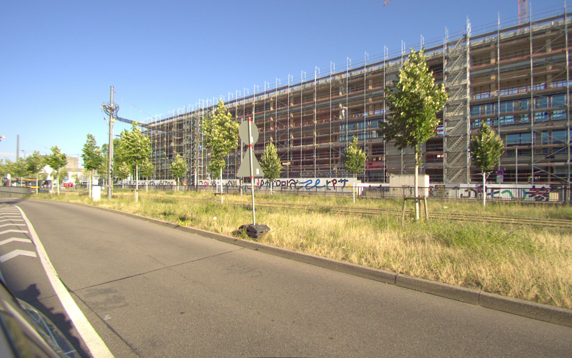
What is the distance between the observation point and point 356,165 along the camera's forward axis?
1070 inches

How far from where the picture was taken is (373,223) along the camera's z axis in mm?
9845

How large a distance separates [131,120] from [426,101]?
2584cm

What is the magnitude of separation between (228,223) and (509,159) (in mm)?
39932

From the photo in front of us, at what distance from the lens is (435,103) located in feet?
28.1

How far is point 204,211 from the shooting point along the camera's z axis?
13.4m

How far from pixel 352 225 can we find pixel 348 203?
14299 millimetres

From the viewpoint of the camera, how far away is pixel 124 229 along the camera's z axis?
9.31m

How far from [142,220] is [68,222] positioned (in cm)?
276

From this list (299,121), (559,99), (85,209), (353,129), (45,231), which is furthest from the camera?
(299,121)

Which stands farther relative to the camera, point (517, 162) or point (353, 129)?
point (353, 129)

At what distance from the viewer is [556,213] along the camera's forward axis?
15.8 metres

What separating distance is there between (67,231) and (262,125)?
63.2 meters

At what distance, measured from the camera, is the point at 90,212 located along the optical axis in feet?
49.1

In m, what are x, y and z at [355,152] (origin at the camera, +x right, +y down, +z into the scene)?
(6.68, -2.23, 26.71)

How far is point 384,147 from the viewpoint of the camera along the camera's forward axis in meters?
52.6

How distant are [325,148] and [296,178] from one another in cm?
886

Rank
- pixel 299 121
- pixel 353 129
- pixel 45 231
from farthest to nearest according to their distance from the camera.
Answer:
pixel 299 121 > pixel 353 129 > pixel 45 231

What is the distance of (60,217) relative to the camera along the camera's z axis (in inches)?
506

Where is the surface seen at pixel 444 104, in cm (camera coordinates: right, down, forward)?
(514, -224, 936)

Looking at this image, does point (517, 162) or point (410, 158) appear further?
point (410, 158)

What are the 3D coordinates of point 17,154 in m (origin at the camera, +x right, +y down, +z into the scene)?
(-45.40, -3.84, 50.99)

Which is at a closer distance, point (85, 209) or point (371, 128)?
point (85, 209)
